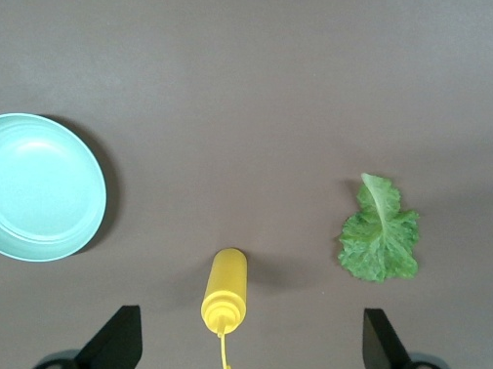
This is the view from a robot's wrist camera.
Would the yellow squeeze bottle at <223, 309> remain out ahead of the end effector after it moves 30 cm forward? no
Would the leaf at <379, 236> remain out ahead of the end effector after it moves 10 cm forward? yes
Is the leaf at <379, 236> right of the gripper or left of it? right
From the wrist camera, does the yellow squeeze bottle at <223, 309> show up left or right of the gripper? left
